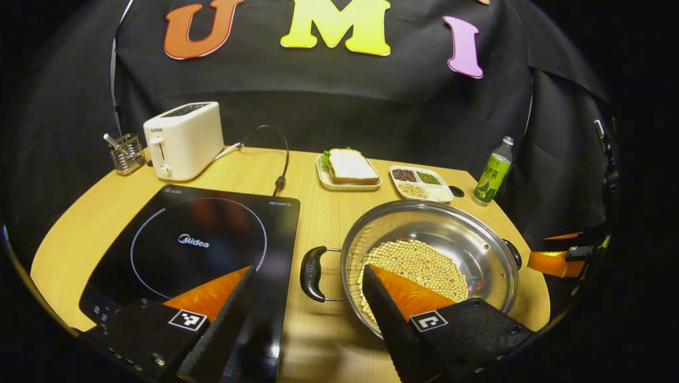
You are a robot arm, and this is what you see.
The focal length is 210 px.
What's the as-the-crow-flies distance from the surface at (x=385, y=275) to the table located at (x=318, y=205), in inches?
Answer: Roughly 10.9 in
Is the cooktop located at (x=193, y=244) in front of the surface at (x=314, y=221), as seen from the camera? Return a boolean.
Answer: True
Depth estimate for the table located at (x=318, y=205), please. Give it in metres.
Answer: Roughly 0.402 m
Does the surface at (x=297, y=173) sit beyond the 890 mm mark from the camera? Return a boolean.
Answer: False
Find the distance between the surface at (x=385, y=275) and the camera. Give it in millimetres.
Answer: Roughly 137 mm
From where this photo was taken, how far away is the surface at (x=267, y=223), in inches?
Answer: Roughly 10.9 in
